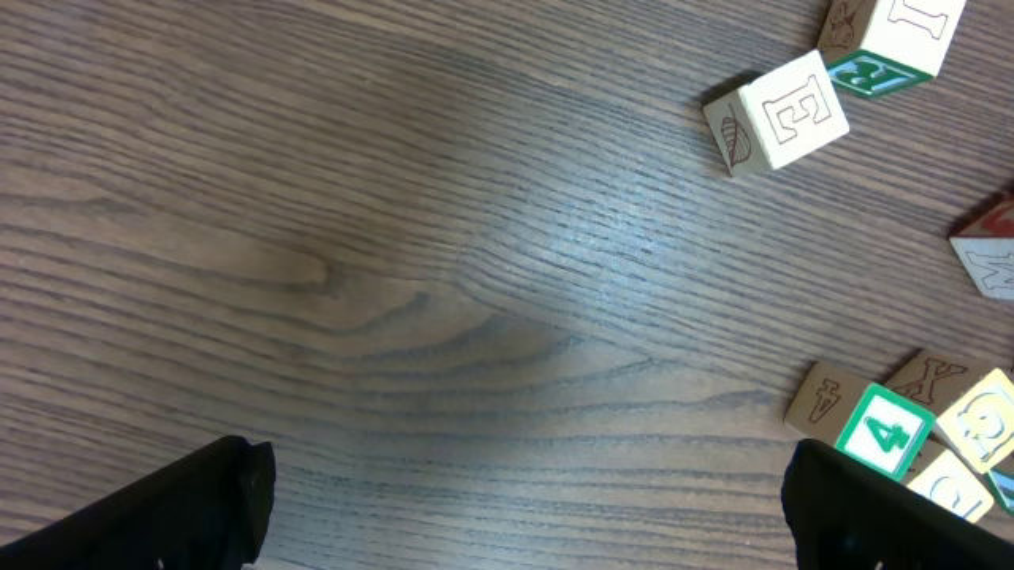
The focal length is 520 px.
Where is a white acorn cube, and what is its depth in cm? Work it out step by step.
Position in the image: (777, 119)
Edge pixels: (758, 80), (797, 159)
Size in pixels = √((797 − 758)² + (159 − 80)²) = 88 px
True size ≈ 3.0 cm
Distance from the camera = focal length × true size / size in pixels = 520 × 3.0 / 88 = 17.7 cm
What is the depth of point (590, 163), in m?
0.199
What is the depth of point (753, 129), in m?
0.174
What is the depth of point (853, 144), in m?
0.206
